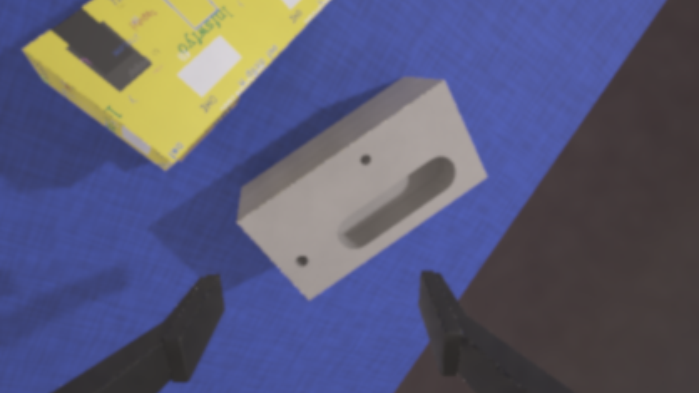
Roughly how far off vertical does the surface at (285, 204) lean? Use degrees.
89
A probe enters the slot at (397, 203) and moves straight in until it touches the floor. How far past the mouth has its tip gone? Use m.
0.024
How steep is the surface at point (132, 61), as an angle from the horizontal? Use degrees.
28
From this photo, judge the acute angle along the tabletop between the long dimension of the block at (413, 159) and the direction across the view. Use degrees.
32
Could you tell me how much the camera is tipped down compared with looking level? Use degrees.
64
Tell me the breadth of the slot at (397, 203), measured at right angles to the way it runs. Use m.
0.027
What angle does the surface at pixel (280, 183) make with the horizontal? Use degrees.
89
